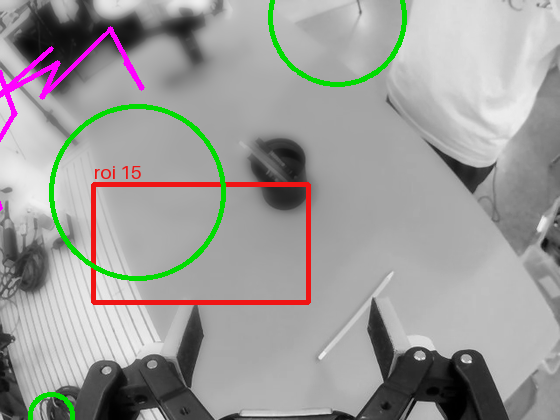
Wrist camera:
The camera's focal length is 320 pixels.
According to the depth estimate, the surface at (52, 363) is 0.62 meters from the camera.
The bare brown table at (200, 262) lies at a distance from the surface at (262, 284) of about 0.12 meters.
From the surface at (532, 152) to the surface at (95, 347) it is 2.32 meters.
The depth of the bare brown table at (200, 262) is 0.53 meters.
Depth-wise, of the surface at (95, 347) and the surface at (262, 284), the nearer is the surface at (262, 284).
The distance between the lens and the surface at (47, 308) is 0.68 meters.
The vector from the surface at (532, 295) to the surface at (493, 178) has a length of 1.34 meters.
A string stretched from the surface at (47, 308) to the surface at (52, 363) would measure 0.15 meters.
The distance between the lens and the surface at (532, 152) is 1.51 meters.
